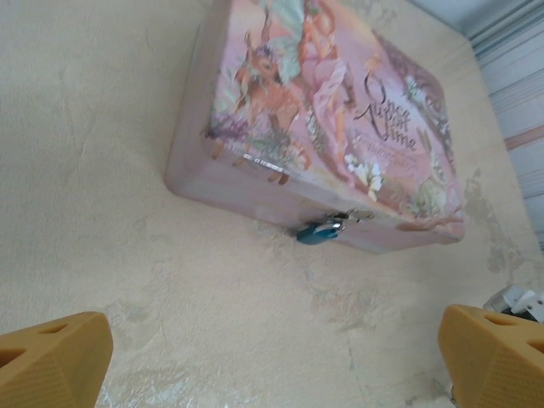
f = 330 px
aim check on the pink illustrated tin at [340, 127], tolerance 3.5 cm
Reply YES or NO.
NO

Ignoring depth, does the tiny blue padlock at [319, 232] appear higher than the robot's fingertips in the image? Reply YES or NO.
YES

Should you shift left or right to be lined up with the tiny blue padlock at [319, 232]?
Right

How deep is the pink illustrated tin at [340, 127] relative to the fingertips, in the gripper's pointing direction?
6.4 in

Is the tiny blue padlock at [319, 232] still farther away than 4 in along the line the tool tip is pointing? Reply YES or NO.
YES

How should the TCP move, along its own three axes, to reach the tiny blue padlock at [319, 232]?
1.5 in to the right, 2.4 in down, 5.9 in forward

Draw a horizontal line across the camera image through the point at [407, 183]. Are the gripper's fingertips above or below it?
Below

